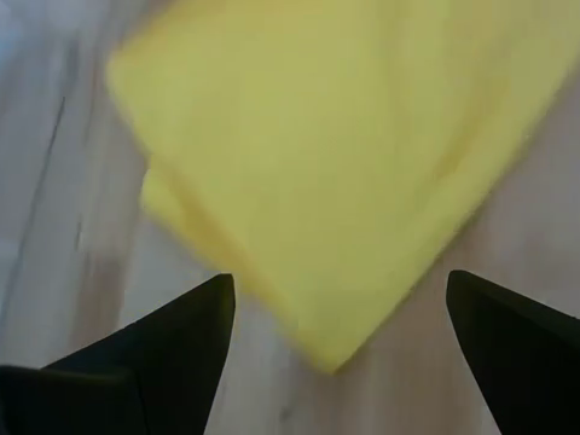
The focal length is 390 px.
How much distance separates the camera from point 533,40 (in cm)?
18.1

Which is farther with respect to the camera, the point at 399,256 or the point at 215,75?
the point at 215,75

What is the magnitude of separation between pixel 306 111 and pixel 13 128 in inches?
7.83

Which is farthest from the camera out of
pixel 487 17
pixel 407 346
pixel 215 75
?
pixel 215 75

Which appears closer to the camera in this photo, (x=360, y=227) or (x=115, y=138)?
(x=360, y=227)

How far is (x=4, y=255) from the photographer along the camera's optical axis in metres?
0.238

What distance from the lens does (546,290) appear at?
0.509ft

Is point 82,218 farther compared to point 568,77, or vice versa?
point 82,218

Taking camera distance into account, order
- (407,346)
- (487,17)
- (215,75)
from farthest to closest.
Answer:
1. (215,75)
2. (487,17)
3. (407,346)

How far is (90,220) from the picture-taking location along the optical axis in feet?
0.745

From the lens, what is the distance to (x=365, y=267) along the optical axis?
0.178 m

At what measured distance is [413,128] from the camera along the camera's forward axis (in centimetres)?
18.7

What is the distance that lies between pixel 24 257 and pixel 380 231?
0.206 m

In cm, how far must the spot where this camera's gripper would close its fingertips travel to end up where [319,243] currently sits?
7.8

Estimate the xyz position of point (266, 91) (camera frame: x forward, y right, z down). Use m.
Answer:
(0.215, -0.013, -0.069)

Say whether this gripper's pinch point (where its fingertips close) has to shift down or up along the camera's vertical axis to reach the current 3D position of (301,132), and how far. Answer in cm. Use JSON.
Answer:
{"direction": "up", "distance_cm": 6.4}

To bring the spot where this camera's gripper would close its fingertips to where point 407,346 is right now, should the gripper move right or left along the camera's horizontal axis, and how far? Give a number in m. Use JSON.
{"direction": "right", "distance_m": 0.037}

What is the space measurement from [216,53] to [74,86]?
0.101 m

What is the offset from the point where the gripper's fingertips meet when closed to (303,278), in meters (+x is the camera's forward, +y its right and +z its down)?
(0.075, -0.007, 0.009)

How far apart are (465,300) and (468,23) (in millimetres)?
160

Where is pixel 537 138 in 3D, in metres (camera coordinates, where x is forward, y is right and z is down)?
(0.170, 0.110, -0.035)

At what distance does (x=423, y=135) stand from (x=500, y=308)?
0.401 feet

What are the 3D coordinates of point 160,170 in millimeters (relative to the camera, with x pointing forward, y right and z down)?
(222, -73, -26)

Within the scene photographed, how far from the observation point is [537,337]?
0.226ft

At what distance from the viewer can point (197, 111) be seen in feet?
0.738

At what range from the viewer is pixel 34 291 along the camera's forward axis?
226 mm

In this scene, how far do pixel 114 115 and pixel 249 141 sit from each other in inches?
3.68
